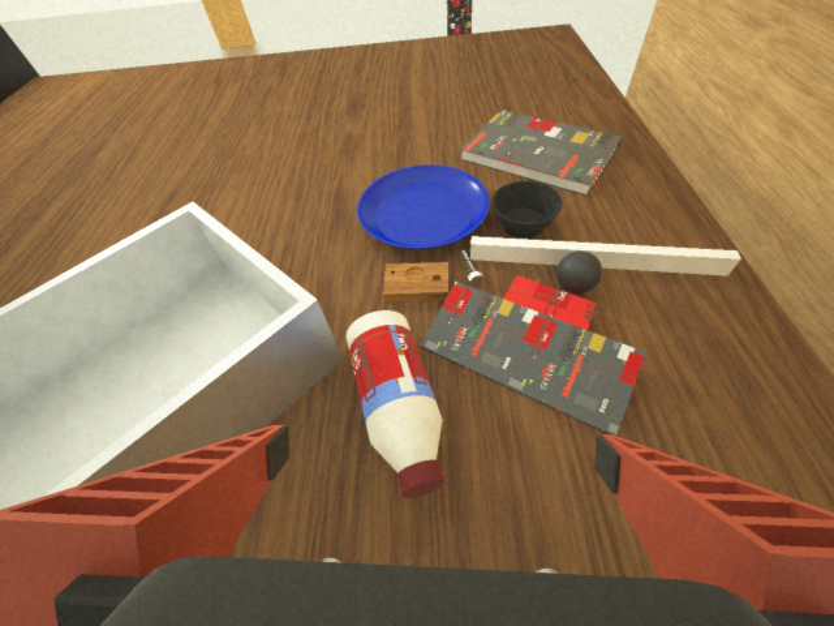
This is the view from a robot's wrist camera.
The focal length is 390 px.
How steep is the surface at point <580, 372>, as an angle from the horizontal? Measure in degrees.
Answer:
14
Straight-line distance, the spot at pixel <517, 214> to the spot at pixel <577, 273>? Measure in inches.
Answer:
5
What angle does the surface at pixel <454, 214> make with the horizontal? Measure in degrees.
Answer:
0
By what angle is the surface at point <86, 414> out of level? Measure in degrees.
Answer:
0
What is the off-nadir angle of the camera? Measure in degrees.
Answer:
38
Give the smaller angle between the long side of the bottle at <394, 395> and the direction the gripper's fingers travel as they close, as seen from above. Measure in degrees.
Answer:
71
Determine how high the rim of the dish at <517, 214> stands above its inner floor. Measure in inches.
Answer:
1
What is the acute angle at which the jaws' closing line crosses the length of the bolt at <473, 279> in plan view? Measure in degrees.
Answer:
72
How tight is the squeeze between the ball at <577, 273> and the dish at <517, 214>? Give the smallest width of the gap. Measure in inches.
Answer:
2
